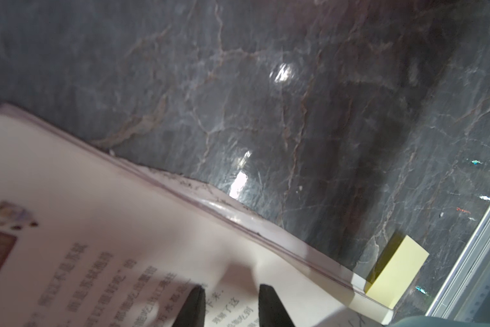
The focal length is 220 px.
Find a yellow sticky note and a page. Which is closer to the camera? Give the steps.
Yellow sticky note: at (403, 258), depth: about 16.2 cm
Page: at (68, 258), depth: about 6.9 cm
Compare the depths: 6.9 < 16.2
Closer: page
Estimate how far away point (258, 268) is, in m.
0.096
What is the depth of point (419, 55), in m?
0.110
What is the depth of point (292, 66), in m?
0.085
